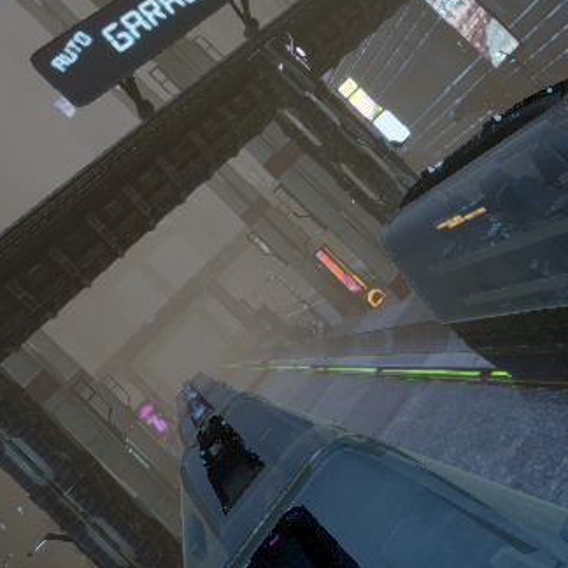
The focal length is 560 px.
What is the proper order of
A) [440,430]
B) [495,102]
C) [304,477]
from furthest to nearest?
1. [495,102]
2. [440,430]
3. [304,477]

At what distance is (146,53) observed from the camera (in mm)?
15676

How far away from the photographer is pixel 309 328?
45336 millimetres

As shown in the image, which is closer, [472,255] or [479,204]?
[479,204]

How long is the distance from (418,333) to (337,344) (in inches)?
524

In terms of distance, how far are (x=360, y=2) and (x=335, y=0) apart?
3.31ft

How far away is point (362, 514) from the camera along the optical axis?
5655 mm

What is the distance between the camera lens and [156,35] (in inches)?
621

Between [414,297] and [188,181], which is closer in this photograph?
[188,181]

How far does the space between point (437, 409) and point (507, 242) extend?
1111cm

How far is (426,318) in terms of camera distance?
23.9 metres

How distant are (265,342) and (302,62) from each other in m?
55.2

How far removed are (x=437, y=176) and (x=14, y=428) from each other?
13.0 metres

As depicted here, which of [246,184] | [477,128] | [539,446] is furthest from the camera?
[246,184]

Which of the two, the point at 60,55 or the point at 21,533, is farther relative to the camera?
the point at 21,533

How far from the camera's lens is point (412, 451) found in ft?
62.3

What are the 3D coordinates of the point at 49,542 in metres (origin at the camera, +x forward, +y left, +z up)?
(51.11, 17.88, -19.45)

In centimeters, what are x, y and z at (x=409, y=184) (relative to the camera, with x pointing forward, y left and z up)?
(1988, -462, 365)

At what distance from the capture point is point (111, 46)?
15525 mm

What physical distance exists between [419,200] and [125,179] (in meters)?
9.07

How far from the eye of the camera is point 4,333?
1707 cm

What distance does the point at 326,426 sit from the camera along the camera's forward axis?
29.0 m

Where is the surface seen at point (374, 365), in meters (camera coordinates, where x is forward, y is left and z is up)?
(26.83, -4.30, -3.57)
